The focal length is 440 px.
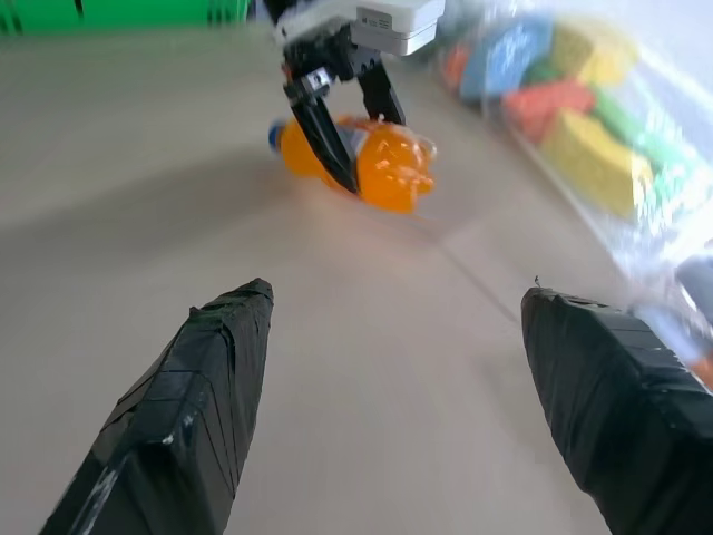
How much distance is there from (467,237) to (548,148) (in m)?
0.191

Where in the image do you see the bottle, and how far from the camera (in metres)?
[372,162], 0.299 metres

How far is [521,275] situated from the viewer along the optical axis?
35.9cm

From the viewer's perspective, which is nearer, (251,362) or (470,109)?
(251,362)

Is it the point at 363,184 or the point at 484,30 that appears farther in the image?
the point at 484,30

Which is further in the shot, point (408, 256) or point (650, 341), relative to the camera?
point (408, 256)

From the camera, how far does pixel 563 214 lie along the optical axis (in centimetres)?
42.6

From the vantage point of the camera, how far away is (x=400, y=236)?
0.361 metres

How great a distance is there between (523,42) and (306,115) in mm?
345

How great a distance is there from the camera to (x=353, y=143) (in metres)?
0.301

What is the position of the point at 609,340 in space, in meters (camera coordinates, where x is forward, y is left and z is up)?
(0.069, -0.041, -0.012)

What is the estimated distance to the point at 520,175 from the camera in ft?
1.501

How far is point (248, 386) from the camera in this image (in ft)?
0.270

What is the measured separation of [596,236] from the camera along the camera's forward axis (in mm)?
413

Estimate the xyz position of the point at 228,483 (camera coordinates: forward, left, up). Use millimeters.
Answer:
(71, 20, -35)

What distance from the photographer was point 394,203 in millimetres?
310

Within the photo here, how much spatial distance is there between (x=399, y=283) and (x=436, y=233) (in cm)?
7.0
